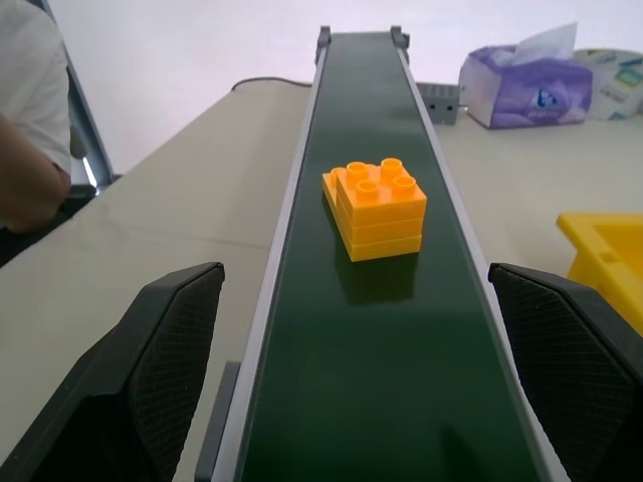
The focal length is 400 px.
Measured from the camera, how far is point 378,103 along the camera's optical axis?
1.048 feet

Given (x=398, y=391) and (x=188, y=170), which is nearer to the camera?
(x=398, y=391)

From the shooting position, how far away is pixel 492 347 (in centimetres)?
12.9

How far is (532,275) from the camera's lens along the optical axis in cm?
8.6

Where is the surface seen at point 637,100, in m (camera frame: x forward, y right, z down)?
(0.450, 0.365, -0.164)

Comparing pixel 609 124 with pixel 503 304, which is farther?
pixel 609 124

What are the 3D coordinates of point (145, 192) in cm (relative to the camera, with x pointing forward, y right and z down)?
(36.8, -16.3, -4.7)

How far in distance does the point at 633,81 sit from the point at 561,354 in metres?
0.52

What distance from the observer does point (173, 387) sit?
7.0 centimetres

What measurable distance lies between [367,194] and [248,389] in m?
0.08

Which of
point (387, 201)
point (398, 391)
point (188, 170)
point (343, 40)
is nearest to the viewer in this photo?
point (398, 391)

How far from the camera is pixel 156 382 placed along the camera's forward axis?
0.06 m

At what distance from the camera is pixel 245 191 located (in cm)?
35.9

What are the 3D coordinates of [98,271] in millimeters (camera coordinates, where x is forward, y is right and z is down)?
(280, -158, 21)

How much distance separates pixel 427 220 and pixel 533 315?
10.9cm

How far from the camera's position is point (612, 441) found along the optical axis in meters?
0.06

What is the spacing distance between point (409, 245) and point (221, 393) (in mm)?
93

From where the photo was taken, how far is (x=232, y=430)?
0.11 meters

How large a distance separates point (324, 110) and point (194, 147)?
0.647 ft

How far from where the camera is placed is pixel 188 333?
7.8 centimetres

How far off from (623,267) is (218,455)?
162mm

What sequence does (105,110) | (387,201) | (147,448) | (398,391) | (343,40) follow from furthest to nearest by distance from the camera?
(105,110) → (343,40) → (387,201) → (398,391) → (147,448)

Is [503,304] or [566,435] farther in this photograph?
[503,304]
